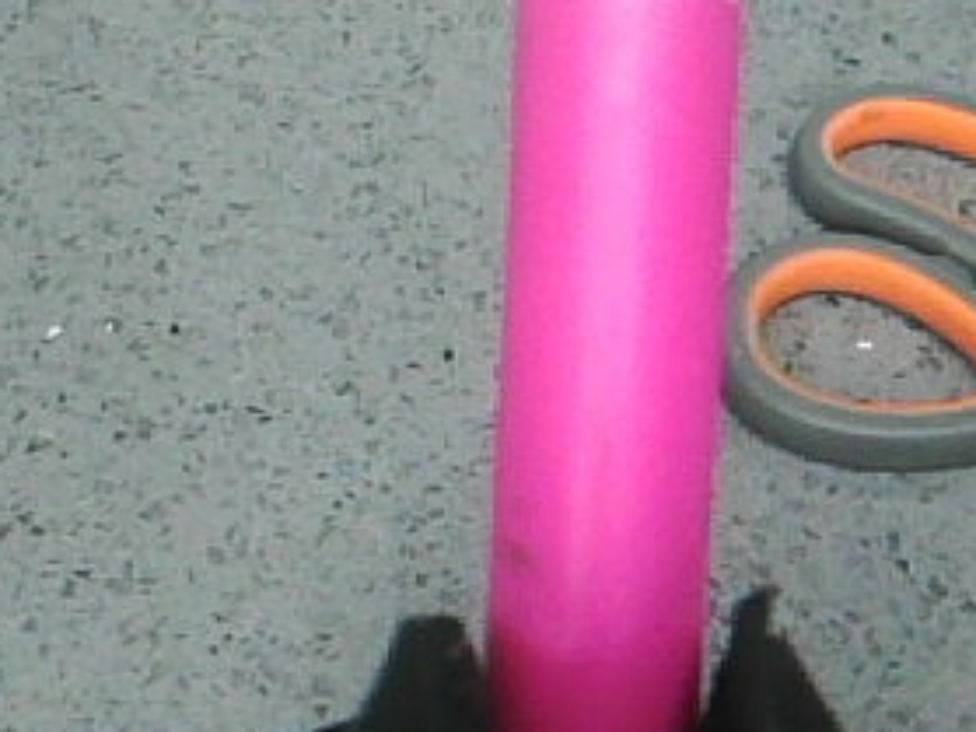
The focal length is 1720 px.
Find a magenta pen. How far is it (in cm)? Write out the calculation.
Position in the image: (634, 29)
Edge pixels: (496, 536), (709, 547)
Apparent size = sqrt((709 - 496)^2 + (547 - 536)^2) = 213 px
True size ≈ 1.3 cm
Depth = focal length * true size / apparent size = 1720 * 1.3 / 213 = 10.5 cm
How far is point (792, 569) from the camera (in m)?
0.26
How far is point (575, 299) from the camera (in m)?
0.10
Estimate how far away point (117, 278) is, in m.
0.30
